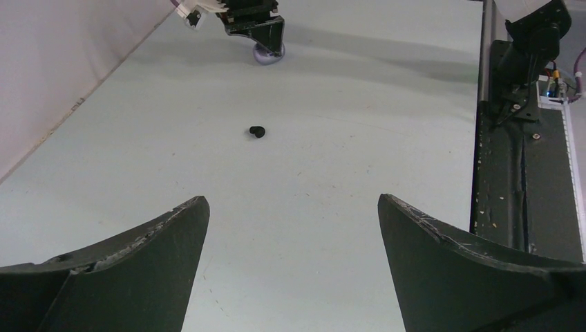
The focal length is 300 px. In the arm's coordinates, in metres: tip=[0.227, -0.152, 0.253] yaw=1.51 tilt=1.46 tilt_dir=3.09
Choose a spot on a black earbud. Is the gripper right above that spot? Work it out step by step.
Black earbud: at (257, 131)
Where the gripper would land: (313, 296)
Gap right in the picture ≈ -0.084 m
Gap up in the picture ≈ 0.254 m
Picture right, in the arm's axes = (cos(yaw), sin(yaw)) = (cos(1.51), sin(1.51)) = (0.061, 0.998)
Picture up, in the arm's axes = (-sin(yaw), cos(yaw)) = (-0.998, 0.061)
Move = gap right · picture right + gap up · picture up = -0.084 · (0.061, 0.998) + 0.254 · (-0.998, 0.061) = (-0.259, -0.068) m
New position = tip + move = (0.227, -0.152) + (-0.259, -0.068) = (-0.032, -0.220) m
Distance to move = √((-0.259)² + (-0.068)²) = 0.268 m
Lined up (within 0.02 m)? 0.268 ≥ 0.02, so no
